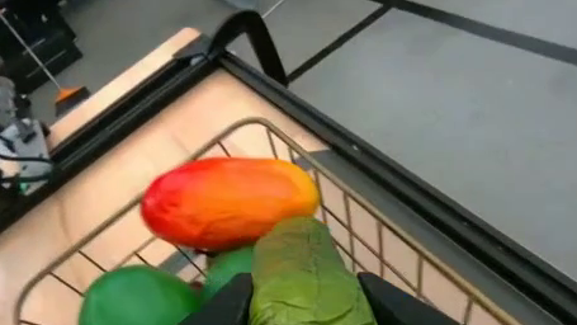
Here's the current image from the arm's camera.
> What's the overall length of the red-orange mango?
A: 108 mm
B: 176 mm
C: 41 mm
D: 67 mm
A: 108 mm
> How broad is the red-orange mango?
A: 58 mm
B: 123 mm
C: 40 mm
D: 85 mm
A: 58 mm
